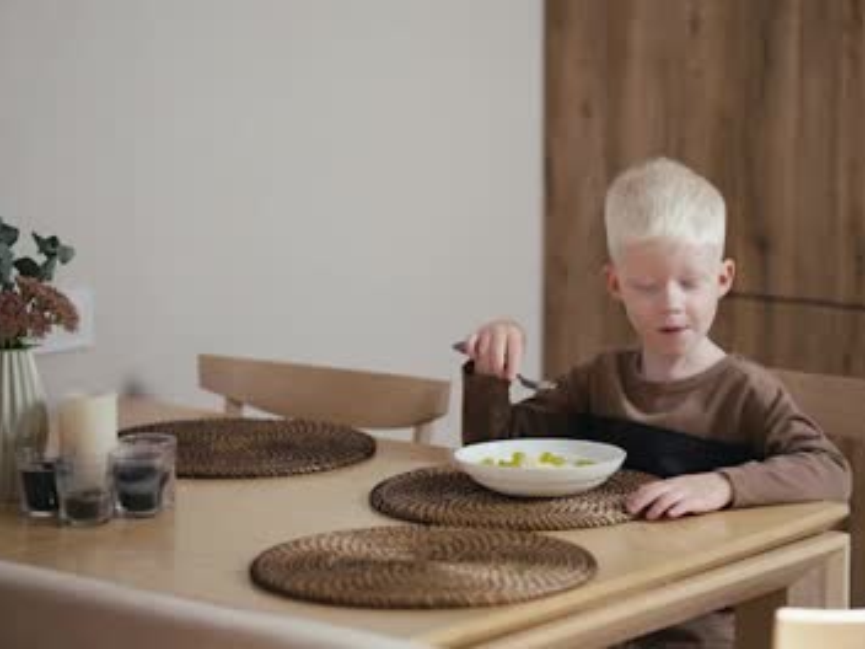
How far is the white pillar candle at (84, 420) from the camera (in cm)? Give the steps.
Edges: (88, 393), (88, 457)
Actual span ≈ 6.9 cm
Span in pixels = 457 − 393 = 64 px
Focal length ≈ 2190 px
Distance from the camera = focal length × actual span ÷ span in pixels = 2190 × 6.9 ÷ 64 = 236.1 cm
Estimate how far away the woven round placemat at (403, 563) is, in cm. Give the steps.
Edges: (250, 567), (596, 567)
Actual span ≈ 33.6 cm
Span in pixels = 596 − 250 = 346 px
Distance from the camera = focal length × actual span ÷ span in pixels = 2190 × 33.6 ÷ 346 = 212.7 cm
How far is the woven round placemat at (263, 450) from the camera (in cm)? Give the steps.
Edges: (120, 436), (372, 436)
Actual span ≈ 31.5 cm
Span in pixels = 372 − 120 = 252 px
Distance from the camera = focal length × actual span ÷ span in pixels = 2190 × 31.5 ÷ 252 = 273.8 cm
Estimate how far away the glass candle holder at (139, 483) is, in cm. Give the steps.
Edges: (143, 440), (143, 517)
Actual span ≈ 8.3 cm
Span in pixels = 517 − 440 = 77 px
Distance from the camera = focal length × actual span ÷ span in pixels = 2190 × 8.3 ÷ 77 = 236.1 cm
